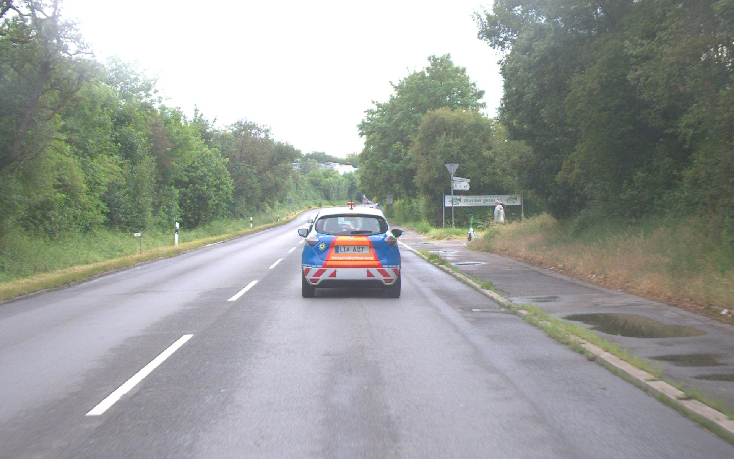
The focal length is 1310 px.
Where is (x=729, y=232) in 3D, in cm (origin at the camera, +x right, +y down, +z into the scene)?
(613, 13, 2203)

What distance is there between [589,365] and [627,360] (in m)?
0.38

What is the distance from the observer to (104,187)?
5440cm

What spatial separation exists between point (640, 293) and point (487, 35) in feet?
59.7

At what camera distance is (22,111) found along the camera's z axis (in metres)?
36.8

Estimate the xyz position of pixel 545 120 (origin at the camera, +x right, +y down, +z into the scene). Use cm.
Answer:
(538, -309, 3896)

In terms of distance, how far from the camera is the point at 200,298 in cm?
2209

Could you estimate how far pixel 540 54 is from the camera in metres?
32.2

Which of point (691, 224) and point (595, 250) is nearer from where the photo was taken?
point (691, 224)

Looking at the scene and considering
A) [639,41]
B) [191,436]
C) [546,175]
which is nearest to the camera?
[191,436]

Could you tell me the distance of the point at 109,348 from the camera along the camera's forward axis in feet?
47.9

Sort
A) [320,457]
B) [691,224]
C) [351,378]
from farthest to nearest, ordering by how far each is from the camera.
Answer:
1. [691,224]
2. [351,378]
3. [320,457]

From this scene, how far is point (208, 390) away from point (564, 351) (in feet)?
15.8

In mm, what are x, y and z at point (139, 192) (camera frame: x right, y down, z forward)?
(-10262, -1481, 59671)

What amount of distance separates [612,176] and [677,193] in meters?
2.70

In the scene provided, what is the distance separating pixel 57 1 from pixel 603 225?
15.5 m

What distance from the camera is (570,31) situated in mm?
31173

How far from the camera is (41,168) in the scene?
40161 millimetres

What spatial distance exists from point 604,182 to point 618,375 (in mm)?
20866

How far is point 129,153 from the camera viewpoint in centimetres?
5937

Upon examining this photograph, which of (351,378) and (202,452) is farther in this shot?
(351,378)

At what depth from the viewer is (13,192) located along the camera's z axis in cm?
3581

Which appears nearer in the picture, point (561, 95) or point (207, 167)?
point (561, 95)
